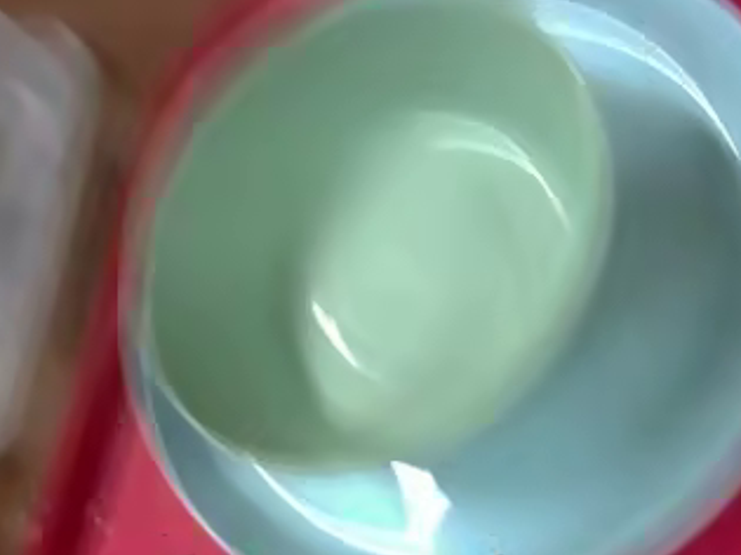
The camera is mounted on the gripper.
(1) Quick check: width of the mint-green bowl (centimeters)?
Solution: 12.5cm.
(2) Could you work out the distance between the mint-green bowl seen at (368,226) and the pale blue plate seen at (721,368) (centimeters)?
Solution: 10.3cm.
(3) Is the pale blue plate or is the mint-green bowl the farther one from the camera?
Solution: The mint-green bowl.
